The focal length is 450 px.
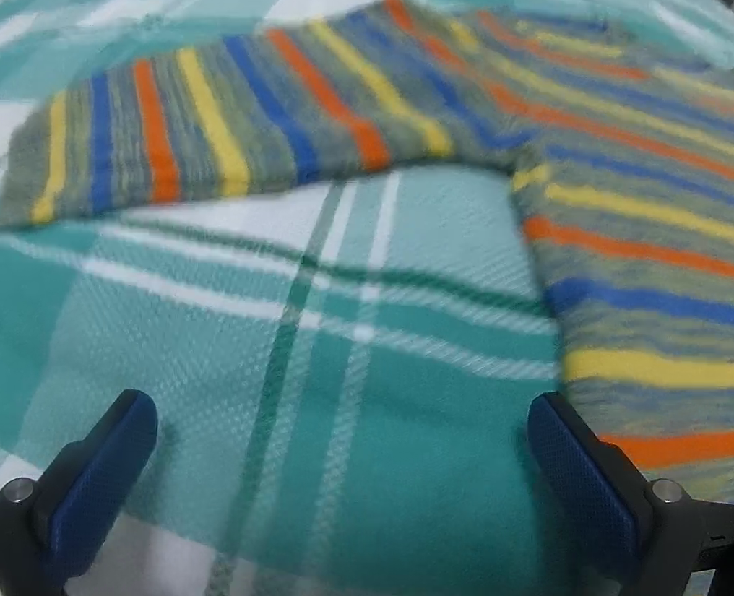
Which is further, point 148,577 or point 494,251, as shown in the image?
point 494,251

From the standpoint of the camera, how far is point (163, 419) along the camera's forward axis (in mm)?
115

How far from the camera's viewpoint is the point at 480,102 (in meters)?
0.196

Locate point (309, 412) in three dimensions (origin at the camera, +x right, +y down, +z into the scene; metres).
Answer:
(-0.016, 0.032, 0.122)

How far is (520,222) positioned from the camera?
0.546 ft

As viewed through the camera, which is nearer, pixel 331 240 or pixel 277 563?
pixel 277 563

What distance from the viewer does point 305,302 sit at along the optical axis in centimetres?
14.0

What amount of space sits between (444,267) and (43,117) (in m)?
0.216

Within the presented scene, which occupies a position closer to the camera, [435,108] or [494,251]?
[494,251]

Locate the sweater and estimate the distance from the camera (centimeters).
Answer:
(707,252), 15.9 centimeters

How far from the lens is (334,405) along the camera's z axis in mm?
123

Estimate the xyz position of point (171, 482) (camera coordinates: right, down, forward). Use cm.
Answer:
(-5.2, 5.1, 10.6)

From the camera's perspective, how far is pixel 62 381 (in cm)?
11.6

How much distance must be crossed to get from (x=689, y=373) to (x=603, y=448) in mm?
79

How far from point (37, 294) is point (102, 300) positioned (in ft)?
0.098

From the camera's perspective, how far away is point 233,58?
0.679ft

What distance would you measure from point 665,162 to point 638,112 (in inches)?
1.78

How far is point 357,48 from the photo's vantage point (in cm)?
21.4
